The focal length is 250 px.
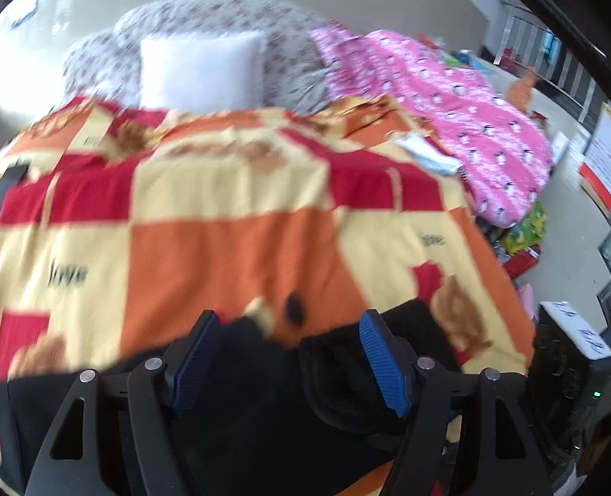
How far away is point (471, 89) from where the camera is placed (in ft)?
2.08

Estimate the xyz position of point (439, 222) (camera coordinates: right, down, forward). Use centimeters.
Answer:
(23.7, -4.5, 39.0)

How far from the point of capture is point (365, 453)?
137 millimetres

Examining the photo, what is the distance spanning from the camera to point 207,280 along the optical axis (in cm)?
21.6

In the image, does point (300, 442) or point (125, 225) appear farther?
point (125, 225)

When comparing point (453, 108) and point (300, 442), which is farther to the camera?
point (453, 108)

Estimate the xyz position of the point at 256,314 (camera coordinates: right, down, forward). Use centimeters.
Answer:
(-4.2, 5.7, 20.6)

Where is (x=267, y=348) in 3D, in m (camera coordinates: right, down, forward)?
(-0.028, 0.074, 0.171)

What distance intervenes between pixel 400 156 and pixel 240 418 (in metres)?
0.57

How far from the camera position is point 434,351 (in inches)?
7.31

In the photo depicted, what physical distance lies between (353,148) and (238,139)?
31.6cm

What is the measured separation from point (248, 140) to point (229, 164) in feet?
0.56

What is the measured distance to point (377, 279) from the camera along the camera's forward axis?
27.5 centimetres

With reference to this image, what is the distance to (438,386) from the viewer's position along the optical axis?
2.42 inches

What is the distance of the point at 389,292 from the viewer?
10.54 inches

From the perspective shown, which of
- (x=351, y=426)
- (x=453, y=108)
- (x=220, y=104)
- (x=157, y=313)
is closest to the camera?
(x=351, y=426)

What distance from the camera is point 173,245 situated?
0.22m

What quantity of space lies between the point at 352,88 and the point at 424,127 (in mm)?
327

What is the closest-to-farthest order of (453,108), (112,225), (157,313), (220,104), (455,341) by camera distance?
(157,313)
(112,225)
(455,341)
(220,104)
(453,108)

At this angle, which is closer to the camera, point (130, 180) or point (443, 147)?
point (130, 180)

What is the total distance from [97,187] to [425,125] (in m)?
1.05

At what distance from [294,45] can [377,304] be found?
0.92 m

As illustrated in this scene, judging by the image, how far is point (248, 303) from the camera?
0.699ft
